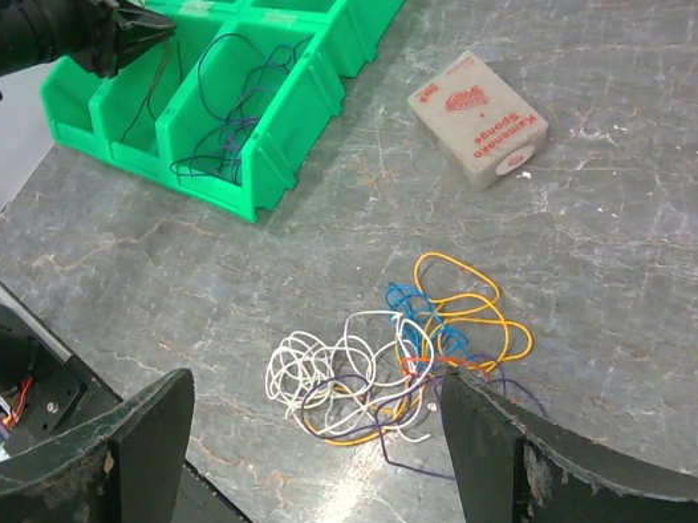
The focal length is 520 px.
jaw tips to the green six-bin tray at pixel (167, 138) forward along the gripper's axis: 37.4 centimeters.
forward distance from fingertips along the tool axis to the sponge box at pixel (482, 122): 30.6 centimeters.
the green six-bin tray side relative to gripper (left/right): Left.
